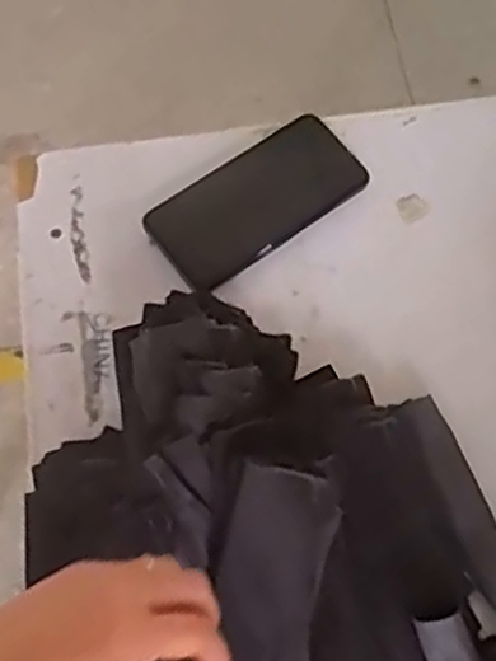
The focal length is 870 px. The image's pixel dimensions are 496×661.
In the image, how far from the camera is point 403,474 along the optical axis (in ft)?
1.84

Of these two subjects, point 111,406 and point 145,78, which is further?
point 145,78

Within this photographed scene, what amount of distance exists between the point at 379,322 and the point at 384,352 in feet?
0.08

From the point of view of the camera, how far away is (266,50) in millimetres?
1822

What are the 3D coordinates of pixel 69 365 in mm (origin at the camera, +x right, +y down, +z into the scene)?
(-128, 25, 634)

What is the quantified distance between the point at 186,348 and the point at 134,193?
0.609 ft

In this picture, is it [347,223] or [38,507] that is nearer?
[38,507]

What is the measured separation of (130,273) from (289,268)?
120 millimetres

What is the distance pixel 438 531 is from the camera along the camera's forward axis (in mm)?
554

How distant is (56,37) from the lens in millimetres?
1790

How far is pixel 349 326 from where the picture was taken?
2.120 feet

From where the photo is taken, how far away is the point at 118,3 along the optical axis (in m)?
1.83

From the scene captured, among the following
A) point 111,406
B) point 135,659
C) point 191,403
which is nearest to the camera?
point 135,659

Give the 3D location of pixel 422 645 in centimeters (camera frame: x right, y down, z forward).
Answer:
(10.6, 19.1, 53.2)

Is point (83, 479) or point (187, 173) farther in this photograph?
point (187, 173)

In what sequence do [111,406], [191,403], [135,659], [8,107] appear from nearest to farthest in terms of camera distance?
[135,659], [191,403], [111,406], [8,107]

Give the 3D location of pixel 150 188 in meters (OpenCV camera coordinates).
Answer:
(-0.075, -0.110, 0.676)

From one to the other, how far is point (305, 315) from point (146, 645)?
286mm

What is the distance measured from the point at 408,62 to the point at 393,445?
136.0 cm

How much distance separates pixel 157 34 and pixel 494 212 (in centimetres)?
132.1

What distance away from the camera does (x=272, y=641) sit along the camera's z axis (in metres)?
0.52

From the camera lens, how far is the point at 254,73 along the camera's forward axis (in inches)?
70.85

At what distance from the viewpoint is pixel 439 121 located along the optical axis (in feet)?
2.29
